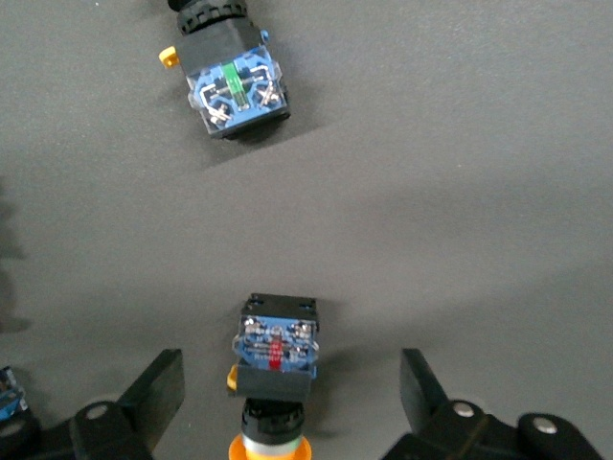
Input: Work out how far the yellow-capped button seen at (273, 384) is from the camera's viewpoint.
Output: 16.1 cm
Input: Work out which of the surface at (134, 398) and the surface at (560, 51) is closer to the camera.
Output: the surface at (134, 398)
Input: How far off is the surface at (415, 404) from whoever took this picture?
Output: 12.7 cm
